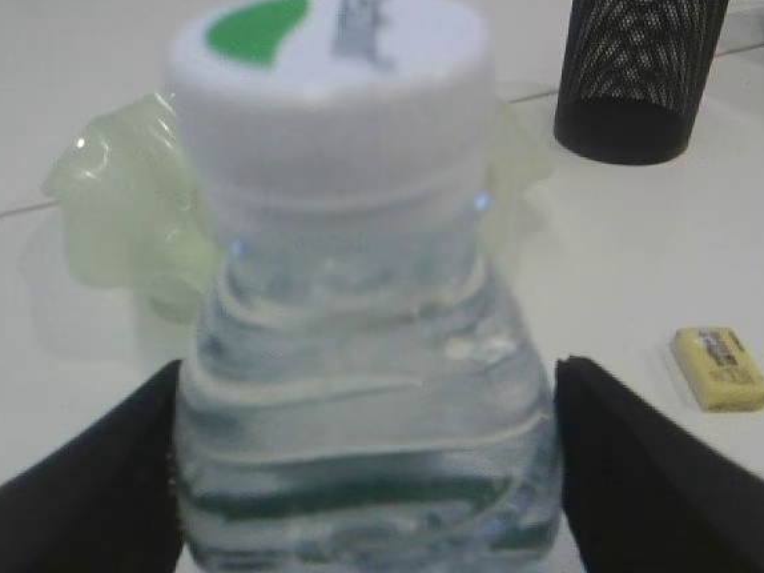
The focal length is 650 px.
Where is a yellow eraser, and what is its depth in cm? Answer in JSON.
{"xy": [720, 368], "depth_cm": 24.0}
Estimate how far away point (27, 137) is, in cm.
43.7
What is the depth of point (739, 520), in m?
0.070
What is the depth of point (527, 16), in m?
0.610
